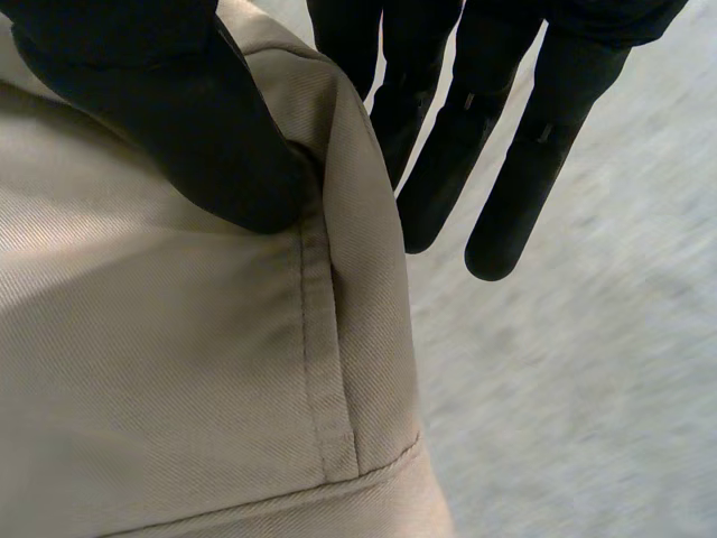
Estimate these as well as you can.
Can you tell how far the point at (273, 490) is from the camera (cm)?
Its depth is about 9.2 cm.

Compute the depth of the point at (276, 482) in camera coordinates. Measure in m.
That's 0.092 m.

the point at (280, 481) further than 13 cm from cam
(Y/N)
N

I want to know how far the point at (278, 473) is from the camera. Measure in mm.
It's 93 mm away.

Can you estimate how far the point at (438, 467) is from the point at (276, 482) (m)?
My estimate is 0.438 m.

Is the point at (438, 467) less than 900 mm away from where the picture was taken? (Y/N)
Y

